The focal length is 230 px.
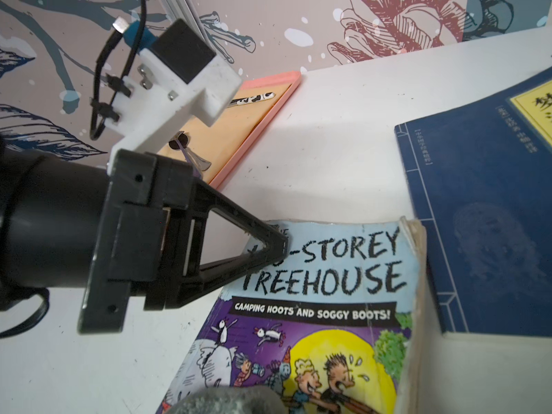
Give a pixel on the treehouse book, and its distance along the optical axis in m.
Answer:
(332, 286), 0.133 m

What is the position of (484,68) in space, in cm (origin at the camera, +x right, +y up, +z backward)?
(23.7, 14.6, -25.9)

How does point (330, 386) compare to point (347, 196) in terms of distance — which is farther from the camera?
point (347, 196)

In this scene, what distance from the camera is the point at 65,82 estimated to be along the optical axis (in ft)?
1.694

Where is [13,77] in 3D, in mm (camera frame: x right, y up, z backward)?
(-515, 238, -485)

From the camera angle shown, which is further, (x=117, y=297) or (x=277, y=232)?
(x=277, y=232)

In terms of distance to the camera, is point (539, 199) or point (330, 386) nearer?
point (330, 386)

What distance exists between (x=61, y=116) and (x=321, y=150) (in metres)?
0.599

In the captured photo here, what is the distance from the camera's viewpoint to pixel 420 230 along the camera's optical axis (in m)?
0.131

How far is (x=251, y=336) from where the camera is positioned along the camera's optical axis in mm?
134

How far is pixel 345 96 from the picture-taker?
333 millimetres

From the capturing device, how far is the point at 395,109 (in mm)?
261

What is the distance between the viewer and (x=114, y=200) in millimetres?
94

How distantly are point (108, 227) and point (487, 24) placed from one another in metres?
0.453

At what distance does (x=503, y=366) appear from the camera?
9.6 cm

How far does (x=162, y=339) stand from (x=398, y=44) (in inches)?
18.67

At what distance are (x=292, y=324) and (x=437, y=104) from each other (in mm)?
253

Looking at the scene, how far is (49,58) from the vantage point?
0.492m
